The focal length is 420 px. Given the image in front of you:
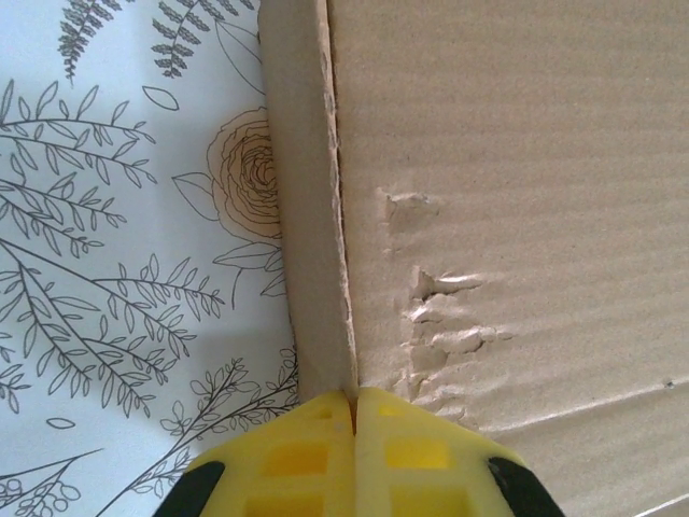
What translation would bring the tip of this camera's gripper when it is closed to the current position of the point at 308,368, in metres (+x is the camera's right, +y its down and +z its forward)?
(-0.014, -0.002, 0.030)

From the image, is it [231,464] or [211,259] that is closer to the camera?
[231,464]

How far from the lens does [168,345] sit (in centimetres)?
11.3

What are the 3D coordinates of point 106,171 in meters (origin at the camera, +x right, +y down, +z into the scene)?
(-0.060, -0.022, 0.103)

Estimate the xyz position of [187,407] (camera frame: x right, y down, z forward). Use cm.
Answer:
(-4.5, 4.1, 11.6)

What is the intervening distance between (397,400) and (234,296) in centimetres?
6.0

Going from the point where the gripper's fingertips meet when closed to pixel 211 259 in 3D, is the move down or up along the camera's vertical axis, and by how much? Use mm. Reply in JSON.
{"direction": "up", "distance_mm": 34}

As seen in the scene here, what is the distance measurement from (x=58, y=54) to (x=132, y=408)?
0.289 feet

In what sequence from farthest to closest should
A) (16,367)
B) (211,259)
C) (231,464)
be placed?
(211,259), (16,367), (231,464)

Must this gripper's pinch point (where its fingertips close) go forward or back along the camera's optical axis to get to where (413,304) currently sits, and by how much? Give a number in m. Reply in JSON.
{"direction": "forward", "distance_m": 0.025}

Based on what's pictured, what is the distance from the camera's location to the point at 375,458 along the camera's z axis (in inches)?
2.52

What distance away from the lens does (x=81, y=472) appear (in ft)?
0.336

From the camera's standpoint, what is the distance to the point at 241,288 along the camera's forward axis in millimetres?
124

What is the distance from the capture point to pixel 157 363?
11.1cm

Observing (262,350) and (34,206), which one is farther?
(262,350)

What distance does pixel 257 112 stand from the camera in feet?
0.408

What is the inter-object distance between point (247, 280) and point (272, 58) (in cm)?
6.3

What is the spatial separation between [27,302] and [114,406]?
33mm

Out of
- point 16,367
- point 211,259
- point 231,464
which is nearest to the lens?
point 231,464

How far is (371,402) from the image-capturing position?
83 mm

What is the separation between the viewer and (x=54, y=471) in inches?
3.90

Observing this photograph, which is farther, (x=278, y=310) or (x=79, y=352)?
(x=278, y=310)

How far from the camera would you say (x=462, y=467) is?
0.061m

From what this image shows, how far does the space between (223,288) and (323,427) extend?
0.196ft

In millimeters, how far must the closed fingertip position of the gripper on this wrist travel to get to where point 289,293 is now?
48

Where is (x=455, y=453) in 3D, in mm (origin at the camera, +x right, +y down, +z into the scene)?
(17, 30, 65)
